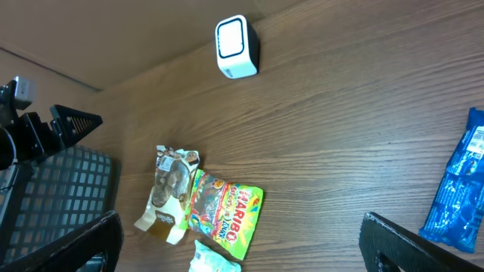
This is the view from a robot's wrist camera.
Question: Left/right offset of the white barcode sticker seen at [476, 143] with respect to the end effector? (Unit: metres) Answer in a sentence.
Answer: The left/right displacement of the white barcode sticker seen at [476, 143] relative to the tool tip is 0.314m right.

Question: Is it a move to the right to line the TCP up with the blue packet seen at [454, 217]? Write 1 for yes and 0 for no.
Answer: 1

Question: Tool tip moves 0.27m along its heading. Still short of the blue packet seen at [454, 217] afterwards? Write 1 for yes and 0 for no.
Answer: 0

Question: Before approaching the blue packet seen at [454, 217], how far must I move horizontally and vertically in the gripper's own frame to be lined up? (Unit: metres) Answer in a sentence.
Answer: The in-plane displacement from the gripper axis to the blue packet seen at [454, 217] amounts to 0.279m right and 0.159m down.

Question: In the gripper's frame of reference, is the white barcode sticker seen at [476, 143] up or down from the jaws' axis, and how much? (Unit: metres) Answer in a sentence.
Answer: In gripper coordinates, the vertical correction needed to align with the white barcode sticker seen at [476, 143] is 0.074m down.

